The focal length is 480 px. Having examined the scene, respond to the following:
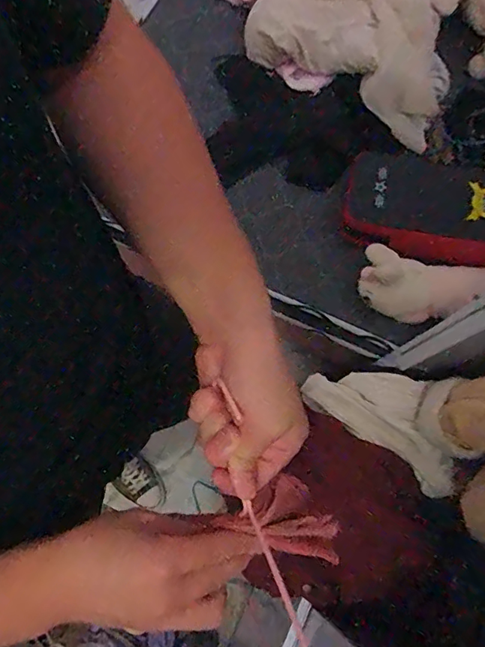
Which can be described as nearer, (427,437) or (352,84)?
(427,437)

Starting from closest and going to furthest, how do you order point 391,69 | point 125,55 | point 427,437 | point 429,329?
point 125,55, point 427,437, point 429,329, point 391,69

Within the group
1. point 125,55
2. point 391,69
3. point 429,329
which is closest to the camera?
point 125,55

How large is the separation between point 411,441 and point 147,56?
67.3 centimetres

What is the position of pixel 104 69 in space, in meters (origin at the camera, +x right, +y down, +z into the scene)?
(-0.099, -0.180, 0.347)

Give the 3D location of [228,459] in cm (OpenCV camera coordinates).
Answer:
(-1.1, 9.9, 34.3)

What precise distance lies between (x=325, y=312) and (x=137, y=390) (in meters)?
0.73

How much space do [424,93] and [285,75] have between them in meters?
0.30

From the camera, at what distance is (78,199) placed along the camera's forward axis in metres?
0.35

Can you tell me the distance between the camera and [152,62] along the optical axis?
1.180 feet

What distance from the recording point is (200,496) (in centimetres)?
36.2

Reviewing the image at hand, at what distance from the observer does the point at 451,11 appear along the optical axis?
3.699 feet

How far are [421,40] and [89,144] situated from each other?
960 millimetres

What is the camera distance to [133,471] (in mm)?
364

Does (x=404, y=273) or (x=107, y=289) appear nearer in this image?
(x=107, y=289)

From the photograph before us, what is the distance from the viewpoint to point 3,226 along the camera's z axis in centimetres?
34.3

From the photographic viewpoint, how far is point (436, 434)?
762 mm

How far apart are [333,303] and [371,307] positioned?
8.3 centimetres

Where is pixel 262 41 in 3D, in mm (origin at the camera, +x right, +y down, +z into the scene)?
(43, -638, 1134)

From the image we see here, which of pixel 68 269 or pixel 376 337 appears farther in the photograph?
pixel 376 337

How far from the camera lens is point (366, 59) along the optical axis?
3.528 feet

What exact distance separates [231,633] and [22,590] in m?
0.82

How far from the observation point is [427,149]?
3.678ft
